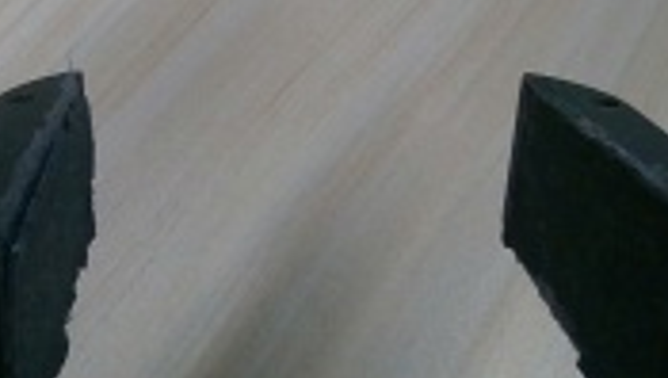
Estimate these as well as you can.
**Question:** Distance, the spot at (597, 215) to the spot at (166, 280)? In meters, please. Leave out the unit.
**Answer:** 0.091

**Question:** The spot at (597, 215) is how far from the camera? In meters, please. Leave out the unit.
**Answer:** 0.087

**Question:** I need to know which is nearer the camera, the spot at (242, 17) or the spot at (555, 112).
**Answer:** spot at (555, 112)

**Question:** camera to the spot at (635, 74) distance pls
In meters, please. Leave out the unit.
**Answer:** 0.194

